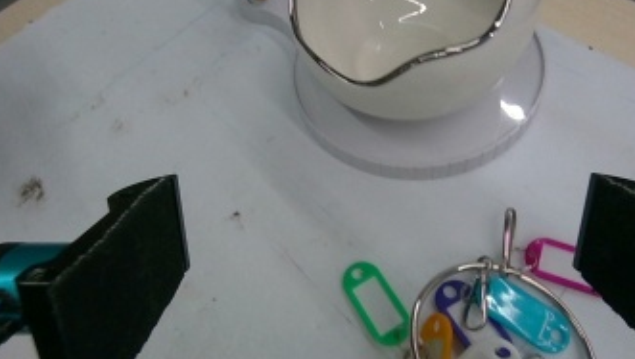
**Question:** If I'm looking through this camera, how far away is pixel (497, 56), in cm? A rough figure will do.
**Answer:** 19

**Question:** Distance of pixel (85, 89) from the lens, in cm? A rough figure will do.
**Answer:** 34

**Question:** How far away from the viewer does the white egg-shaped bowl at (415, 25) sit, in cm? A rough figure will do.
**Answer:** 27

**Question:** Give an estimate of the distance between the white egg-shaped bowl at (415, 25) and pixel (446, 356). Report lengths in cm. A rough figure will do.
**Answer:** 20

**Question:** Tell me which of pixel (446, 356) and pixel (513, 202) sits nearer to the lens.
**Answer:** pixel (446, 356)

**Question:** Compute the norm of the vector from pixel (307, 338) to pixel (430, 160). Report lengths in cm. A rough figure will do.
**Answer:** 12

